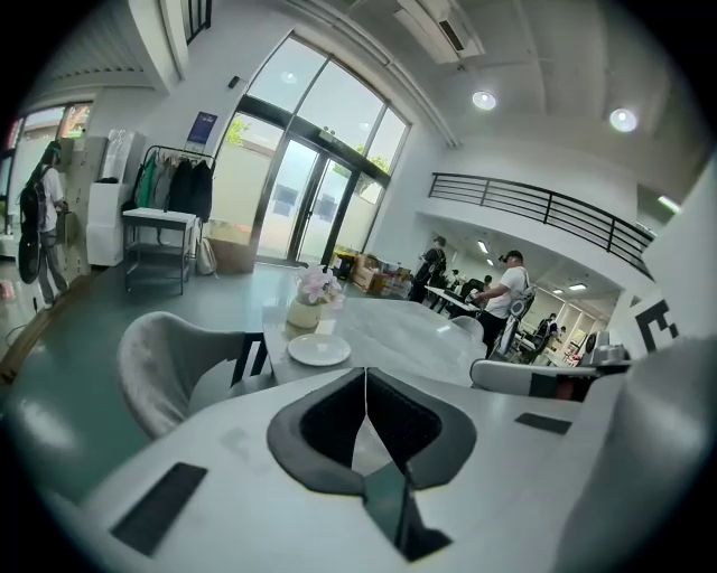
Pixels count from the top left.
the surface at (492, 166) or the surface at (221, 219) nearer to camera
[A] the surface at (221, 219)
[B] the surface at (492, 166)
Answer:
A
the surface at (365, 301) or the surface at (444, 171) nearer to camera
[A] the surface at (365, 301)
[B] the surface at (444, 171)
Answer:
A
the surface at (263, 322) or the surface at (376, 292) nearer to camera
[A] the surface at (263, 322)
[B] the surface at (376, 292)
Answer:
A
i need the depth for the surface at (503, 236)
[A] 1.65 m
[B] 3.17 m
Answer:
B
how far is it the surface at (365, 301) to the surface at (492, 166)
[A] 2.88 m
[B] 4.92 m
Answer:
B
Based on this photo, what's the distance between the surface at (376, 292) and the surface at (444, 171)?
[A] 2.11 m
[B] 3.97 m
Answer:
B
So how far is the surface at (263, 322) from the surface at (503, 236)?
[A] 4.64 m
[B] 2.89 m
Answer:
A
